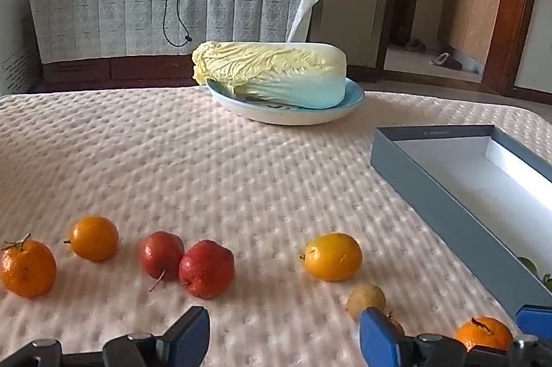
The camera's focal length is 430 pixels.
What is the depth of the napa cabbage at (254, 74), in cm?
53.7
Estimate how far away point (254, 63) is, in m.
0.49
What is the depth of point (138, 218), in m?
0.33
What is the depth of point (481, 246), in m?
0.29
